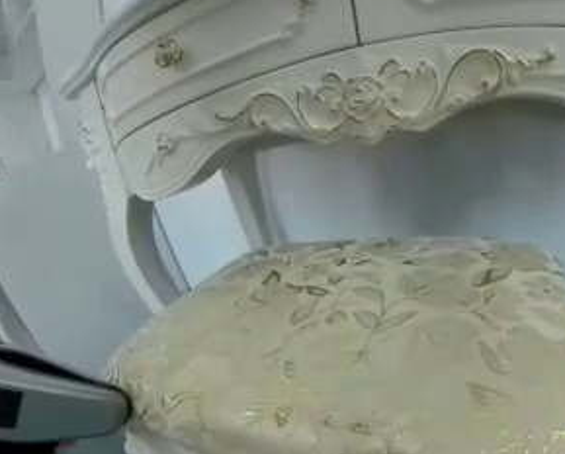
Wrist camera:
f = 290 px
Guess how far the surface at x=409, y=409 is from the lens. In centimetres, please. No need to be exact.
I'd estimate 10 cm.

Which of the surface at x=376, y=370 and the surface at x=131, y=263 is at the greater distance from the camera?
My answer is the surface at x=131, y=263.

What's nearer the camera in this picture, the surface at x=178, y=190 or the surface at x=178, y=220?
Pretty sure it's the surface at x=178, y=190.

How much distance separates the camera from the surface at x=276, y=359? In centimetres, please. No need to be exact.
14 cm, roughly.

